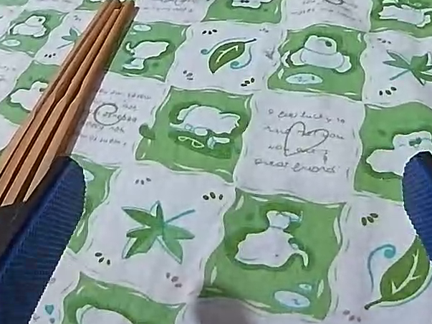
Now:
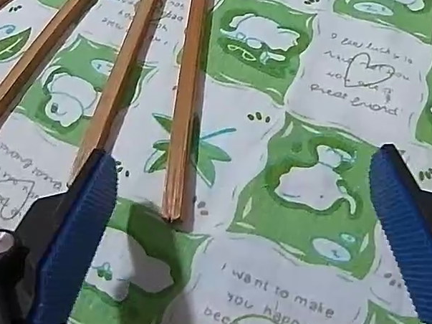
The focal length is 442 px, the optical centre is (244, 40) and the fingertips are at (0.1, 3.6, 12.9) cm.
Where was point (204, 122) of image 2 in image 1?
[166, 208]
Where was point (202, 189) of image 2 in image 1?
[173, 265]
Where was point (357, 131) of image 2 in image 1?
[301, 193]
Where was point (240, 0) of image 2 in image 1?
[184, 94]
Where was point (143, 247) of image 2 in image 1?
[132, 322]
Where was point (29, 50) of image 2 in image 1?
[8, 165]
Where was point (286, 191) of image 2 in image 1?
[245, 256]
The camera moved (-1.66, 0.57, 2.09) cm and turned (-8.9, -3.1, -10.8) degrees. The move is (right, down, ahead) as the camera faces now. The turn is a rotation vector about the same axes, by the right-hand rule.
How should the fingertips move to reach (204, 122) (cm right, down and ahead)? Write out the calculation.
In image 1: (166, 208)
Lens distortion: too large to triangulate
Depth ≈ 14.6 cm
Right of the camera = (x - centre x) · depth / focal length = (204 - 244) · 14.6 / 442 = -1.3 cm
Down from the camera = (y - centre y) · depth / focal length = (122 - 40) · 14.6 / 442 = 2.7 cm
Offset = (right, down, depth) - fingertips = (-1.3, 2.7, 14.6) - (0.1, 3.6, 12.9) = (-1.4, -0.9, 1.7) cm
Would the fingertips close on that exact spot? no
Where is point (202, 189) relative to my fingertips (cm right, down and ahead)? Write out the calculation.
In image 1: (173, 265)
Lens distortion: too large to triangulate
Depth ≈ 13.0 cm
Right of the camera ≈ -1.3 cm
Down from the camera ≈ 4.6 cm
Offset = (right, down, depth) - fingertips = (-1.3, 4.6, 13.0) - (0.1, 3.6, 12.9) = (-1.4, 1.0, 0.1) cm
Would the fingertips close on that exact spot? yes
